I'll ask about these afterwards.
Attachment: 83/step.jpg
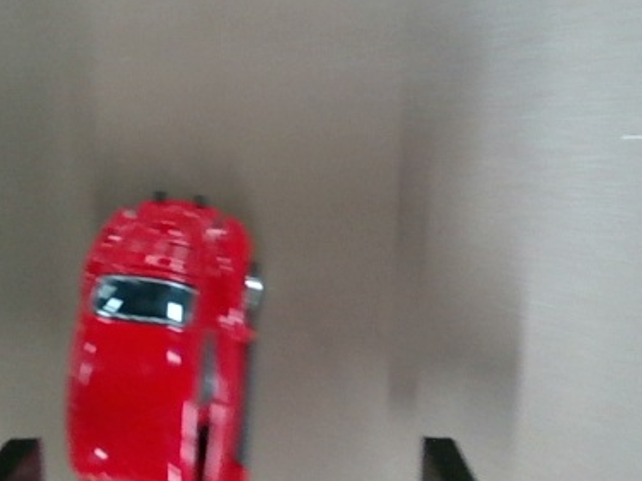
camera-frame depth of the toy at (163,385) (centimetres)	15.4
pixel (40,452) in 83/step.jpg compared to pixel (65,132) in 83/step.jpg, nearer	pixel (40,452) in 83/step.jpg
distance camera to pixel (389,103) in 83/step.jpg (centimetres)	18.1
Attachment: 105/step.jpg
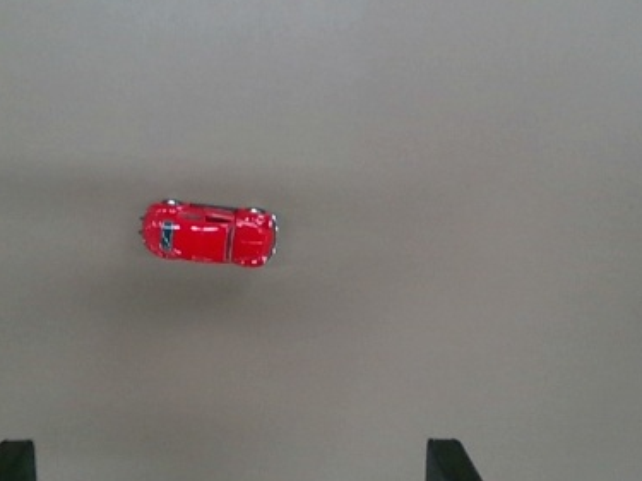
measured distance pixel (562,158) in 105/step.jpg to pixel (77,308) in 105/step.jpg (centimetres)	42.8
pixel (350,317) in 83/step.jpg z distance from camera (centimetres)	19.3
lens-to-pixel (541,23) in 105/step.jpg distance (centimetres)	53.3
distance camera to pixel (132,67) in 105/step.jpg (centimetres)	50.3
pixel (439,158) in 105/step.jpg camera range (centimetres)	55.5
